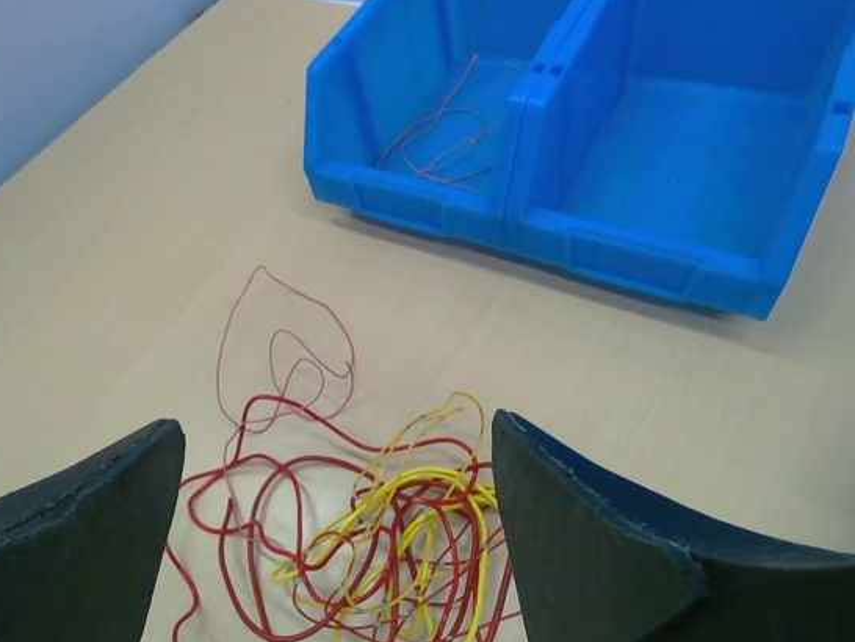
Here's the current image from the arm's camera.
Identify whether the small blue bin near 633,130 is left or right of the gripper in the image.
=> The small blue bin near 633,130? right.
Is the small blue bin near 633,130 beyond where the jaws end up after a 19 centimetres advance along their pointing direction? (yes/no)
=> yes
